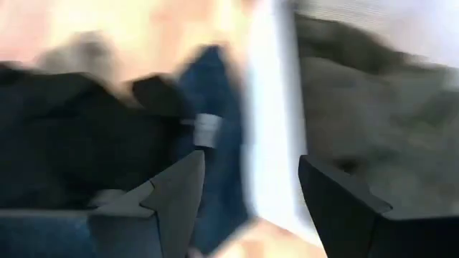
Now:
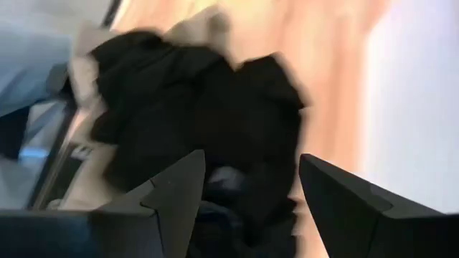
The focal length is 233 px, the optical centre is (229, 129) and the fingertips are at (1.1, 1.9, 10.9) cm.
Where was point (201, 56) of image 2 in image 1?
[70, 82]
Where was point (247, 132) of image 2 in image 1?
[130, 152]
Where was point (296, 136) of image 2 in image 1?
[174, 149]
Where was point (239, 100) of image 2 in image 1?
[120, 123]
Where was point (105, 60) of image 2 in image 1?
out of view
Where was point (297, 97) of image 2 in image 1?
[179, 110]
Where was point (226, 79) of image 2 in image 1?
[104, 103]
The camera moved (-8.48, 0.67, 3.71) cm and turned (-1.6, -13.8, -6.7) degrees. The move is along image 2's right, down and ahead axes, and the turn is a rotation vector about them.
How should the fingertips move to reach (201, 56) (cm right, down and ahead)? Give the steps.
Match in image 1: (70, 82)
Lens distortion: small
Without the rotation = (70, 82) rotated by (1.6, 13.8, 6.7) degrees = (147, 68)
Disparity in x = 147 − 201 = -54 px
Pixels from centre = 147 − 229 = -82 px
Depth = (focal length × move right − pixels from centre × move ahead) / disparity = (233 × (-8.48) − (-82) × 3.71) / (-54) = (-1975.84 − (-304.22)) / (-54) = -1671.62 / (-54) = 31.0 cm
Right of the camera ≈ -3.8 cm
Down from the camera ≈ -9.9 cm
Offset = (right, down, depth) − fingertips = (-3.8, -9.9, 31.0) − (1.1, 1.9, 10.9) = (-4.9, -11.8, 20.1) cm
Between the fingers? no
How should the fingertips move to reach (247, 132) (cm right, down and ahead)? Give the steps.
Match in image 1: (130, 152)
Lens distortion: small
Without the rotation = (130, 152) rotated by (1.6, 13.8, 6.7) degrees = (190, 136)
Disparity in x = 190 − 247 = -57 px
Pixels from centre = 190 − 229 = -39 px
Depth = (focal length × move right − pixels from centre × move ahead) / disparity = (233 × (-8.48) − (-39) × 3.71) / (-57) = (-1975.84 − (-144.69)) / (-57) = -1831.15 / (-57) = 32.1 cm
Right of the camera = (x − centre x) × depth / focal length = (247 − 229) × 32.1 / 233 = 2.5 cm
Down from the camera = (y − centre y) × depth / focal length = (132 − 129) × 32.1 / 233 = 0.4 cm
Offset = (right, down, depth) − fingertips = (2.5, 0.4, 32.1) − (1.1, 1.9, 10.9) = (1.4, -1.5, 21.2) cm
Between the fingers? no
